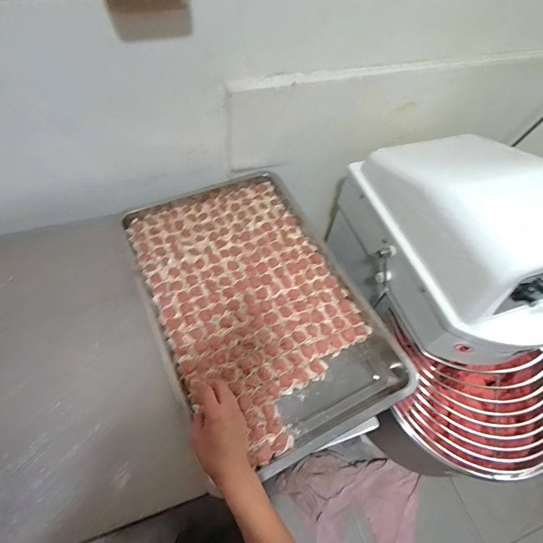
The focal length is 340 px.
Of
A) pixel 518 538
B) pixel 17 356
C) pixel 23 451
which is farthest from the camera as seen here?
pixel 518 538

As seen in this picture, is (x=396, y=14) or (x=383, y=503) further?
(x=383, y=503)

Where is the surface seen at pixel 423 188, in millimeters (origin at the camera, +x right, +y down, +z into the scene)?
(297, -164, 665)

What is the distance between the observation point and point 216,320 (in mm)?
640

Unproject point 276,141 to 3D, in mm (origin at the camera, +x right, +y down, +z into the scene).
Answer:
(11, -299, 778)

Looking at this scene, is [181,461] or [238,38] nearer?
[181,461]

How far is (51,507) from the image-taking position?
1.633ft

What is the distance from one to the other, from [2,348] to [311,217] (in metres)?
0.768

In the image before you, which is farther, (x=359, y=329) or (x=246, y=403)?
(x=359, y=329)

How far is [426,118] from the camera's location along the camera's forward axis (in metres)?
0.879

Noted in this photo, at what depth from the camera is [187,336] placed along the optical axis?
62.0 centimetres

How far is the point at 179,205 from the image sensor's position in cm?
78.1

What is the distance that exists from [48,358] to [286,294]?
455 mm

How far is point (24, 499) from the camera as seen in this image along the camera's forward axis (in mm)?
500

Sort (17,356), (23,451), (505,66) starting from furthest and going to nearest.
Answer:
1. (505,66)
2. (17,356)
3. (23,451)

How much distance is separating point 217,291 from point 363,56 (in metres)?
0.575

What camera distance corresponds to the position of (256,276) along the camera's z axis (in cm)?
69.9

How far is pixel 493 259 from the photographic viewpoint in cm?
56.4

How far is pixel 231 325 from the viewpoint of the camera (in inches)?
25.05

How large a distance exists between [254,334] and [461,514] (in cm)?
114.2

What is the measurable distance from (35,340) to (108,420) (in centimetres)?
21.2

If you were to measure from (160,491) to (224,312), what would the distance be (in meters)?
0.300

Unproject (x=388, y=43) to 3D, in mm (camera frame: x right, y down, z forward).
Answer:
(241, -468, 698)
